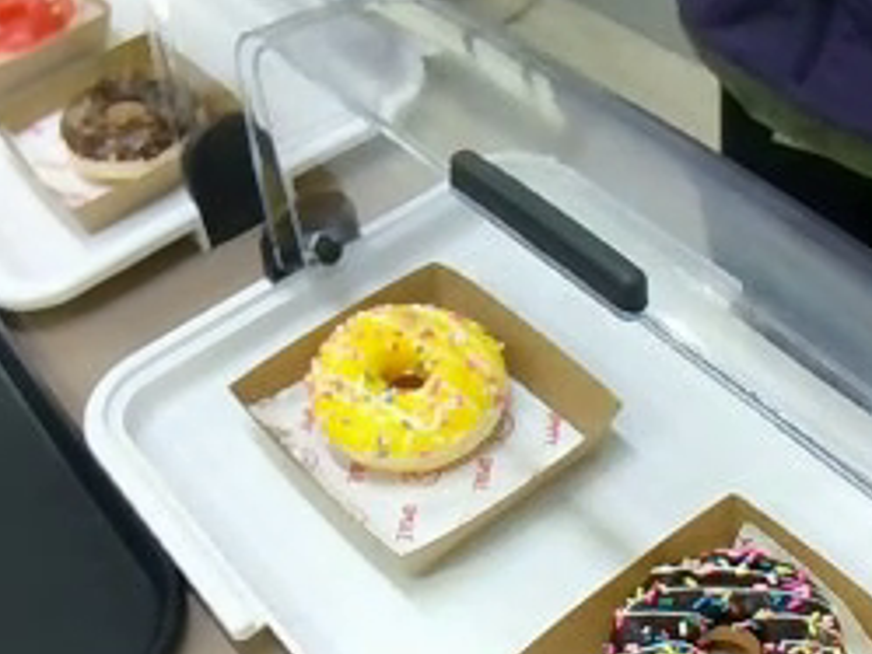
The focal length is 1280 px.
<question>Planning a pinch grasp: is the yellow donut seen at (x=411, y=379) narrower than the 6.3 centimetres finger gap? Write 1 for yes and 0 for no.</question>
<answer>0</answer>
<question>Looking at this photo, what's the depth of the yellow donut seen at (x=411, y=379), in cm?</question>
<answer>That's 58.2 centimetres.</answer>
